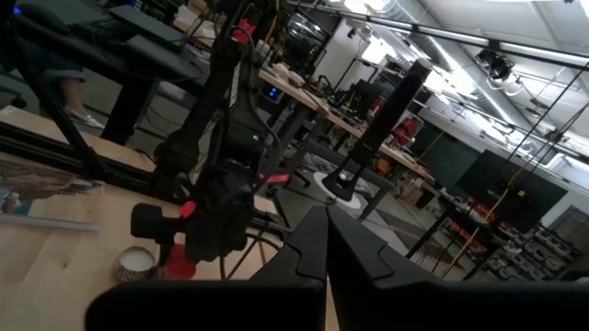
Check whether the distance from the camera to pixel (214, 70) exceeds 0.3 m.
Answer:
Yes.
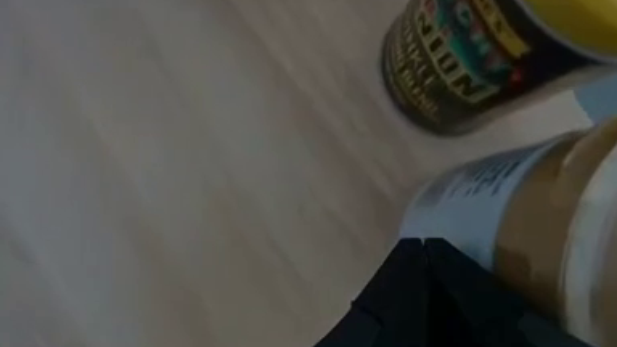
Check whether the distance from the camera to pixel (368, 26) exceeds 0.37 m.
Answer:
No.
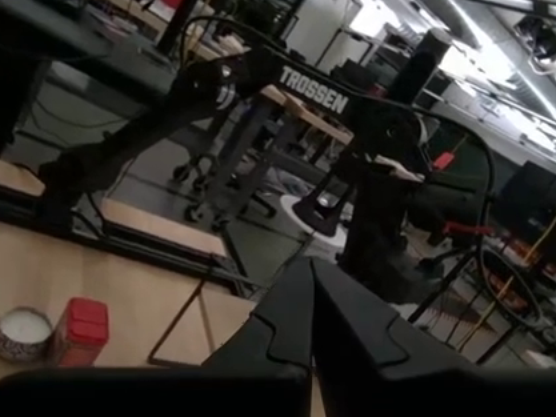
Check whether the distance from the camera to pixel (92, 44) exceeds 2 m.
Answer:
No.
